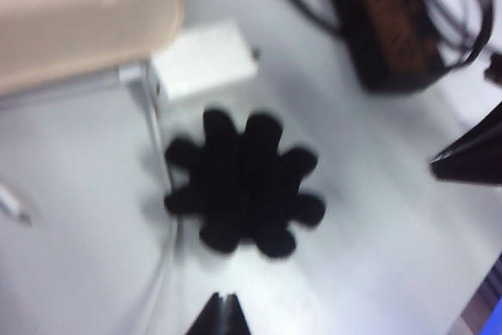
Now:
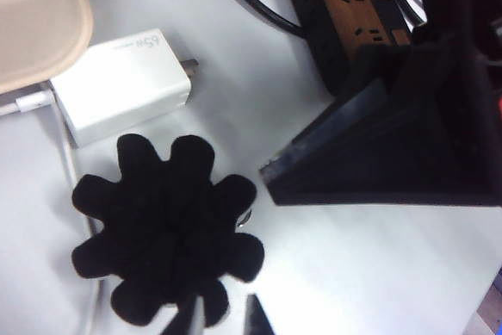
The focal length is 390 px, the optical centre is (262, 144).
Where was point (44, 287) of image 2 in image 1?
[135, 226]
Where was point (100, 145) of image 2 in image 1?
[178, 117]
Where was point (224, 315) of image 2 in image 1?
[293, 251]
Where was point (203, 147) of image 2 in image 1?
[272, 125]
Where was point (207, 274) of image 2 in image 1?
[277, 219]
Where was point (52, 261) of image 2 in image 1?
[140, 206]
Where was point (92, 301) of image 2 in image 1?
[173, 240]
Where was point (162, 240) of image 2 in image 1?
[238, 193]
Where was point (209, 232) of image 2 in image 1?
[278, 188]
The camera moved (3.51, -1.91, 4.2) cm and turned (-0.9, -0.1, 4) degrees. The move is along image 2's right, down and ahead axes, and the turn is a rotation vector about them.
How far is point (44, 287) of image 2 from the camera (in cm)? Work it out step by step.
In image 1: (135, 226)
Lens distortion: small
With the camera's turn undone = (135, 226) rotated by (0.9, 0.1, -4) degrees = (142, 228)
Parallax in x = 142 - 44 = 98 px
Pixels from centre = 142 - 262 = -120 px
Depth = (focal length * move right - pixels from centre * move ahead) / parallax = (390 * 3.51 - (-120) * 4.2) / 98 = (1368.9 - (-504)) / 98 = 1872.9 / 98 = 19.1 cm
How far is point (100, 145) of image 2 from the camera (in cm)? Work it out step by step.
In image 1: (178, 117)
Lens distortion: small
With the camera's turn undone = (178, 117) rotated by (0.9, 0.1, -4) degrees = (177, 117)
Parallax in x = 177 - 100 = 77 px
Pixels from centre = 177 - 262 = -85 px
Depth = (focal length * move right - pixels from centre * move ahead) / parallax = (390 * 3.51 - (-85) * 4.2) / 77 = (1368.9 - (-357)) / 77 = 1725.9 / 77 = 22.4 cm
